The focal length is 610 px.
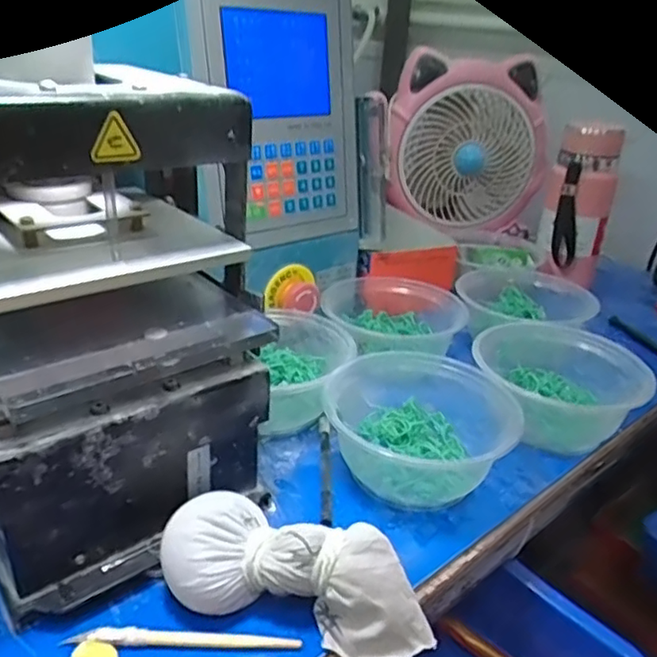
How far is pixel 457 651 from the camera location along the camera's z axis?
1.519 ft

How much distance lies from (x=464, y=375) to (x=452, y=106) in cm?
44.1

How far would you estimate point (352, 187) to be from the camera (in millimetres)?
588

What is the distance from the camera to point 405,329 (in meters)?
0.607

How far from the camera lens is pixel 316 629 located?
0.328 m

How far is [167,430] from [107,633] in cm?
10.5

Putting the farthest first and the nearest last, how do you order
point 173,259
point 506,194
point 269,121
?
1. point 506,194
2. point 269,121
3. point 173,259

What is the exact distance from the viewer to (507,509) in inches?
16.53

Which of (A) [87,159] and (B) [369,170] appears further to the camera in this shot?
(B) [369,170]

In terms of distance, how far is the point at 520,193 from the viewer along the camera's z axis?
0.848 m

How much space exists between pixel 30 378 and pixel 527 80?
0.727 metres

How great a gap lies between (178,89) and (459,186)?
59.6cm

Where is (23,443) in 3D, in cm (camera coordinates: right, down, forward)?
(-14.2, 5.4, 28.4)

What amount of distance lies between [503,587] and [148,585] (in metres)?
0.273

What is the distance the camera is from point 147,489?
343 millimetres

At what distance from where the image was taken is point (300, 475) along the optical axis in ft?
1.437

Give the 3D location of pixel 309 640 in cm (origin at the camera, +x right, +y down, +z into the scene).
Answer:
(-1.0, 16.4, 32.3)

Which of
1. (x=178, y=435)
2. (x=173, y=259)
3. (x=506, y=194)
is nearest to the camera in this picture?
(x=173, y=259)

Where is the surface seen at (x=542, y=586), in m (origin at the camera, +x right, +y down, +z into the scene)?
(0.154, 0.186, 0.441)

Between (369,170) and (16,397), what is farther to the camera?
(369,170)

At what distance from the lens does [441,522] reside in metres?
0.407

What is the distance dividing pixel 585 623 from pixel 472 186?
566 millimetres

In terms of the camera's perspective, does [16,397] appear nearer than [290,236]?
Yes
